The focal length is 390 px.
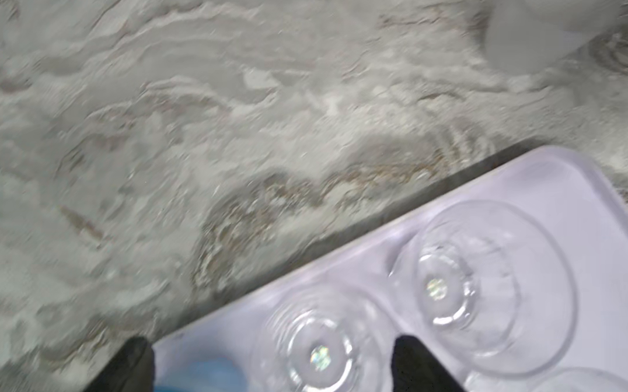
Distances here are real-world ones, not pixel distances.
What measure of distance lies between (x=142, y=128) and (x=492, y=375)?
12.46 inches

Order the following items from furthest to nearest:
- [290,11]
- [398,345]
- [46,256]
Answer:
[290,11], [46,256], [398,345]

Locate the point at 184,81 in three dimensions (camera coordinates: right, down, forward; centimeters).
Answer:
(-11.9, -9.8, 33.6)

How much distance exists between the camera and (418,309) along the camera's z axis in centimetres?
30.5

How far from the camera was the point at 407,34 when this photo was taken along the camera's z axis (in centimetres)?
36.0

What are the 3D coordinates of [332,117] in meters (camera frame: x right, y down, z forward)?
(0.014, -0.066, 0.338)

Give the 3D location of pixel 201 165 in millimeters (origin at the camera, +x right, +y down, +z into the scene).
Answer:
(-95, -26, 320)

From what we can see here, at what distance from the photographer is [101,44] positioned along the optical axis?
33.9 centimetres

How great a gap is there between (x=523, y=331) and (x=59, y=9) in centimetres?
47.4

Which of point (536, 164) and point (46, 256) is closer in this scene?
point (46, 256)

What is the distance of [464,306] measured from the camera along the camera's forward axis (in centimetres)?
31.0

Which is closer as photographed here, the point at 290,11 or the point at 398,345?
the point at 398,345

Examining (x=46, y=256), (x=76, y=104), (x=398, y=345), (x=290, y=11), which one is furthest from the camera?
(x=290, y=11)

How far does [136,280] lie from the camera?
298 mm

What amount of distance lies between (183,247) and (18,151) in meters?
0.167

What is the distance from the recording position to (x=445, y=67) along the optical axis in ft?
1.162

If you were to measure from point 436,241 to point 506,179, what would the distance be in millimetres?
76

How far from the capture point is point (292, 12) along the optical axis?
1.176 feet

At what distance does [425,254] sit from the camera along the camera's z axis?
31.4 centimetres

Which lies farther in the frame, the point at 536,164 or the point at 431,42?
the point at 431,42

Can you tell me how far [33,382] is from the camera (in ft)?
0.913

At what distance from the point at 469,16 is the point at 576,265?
0.215 metres

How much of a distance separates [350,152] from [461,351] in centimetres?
15.5
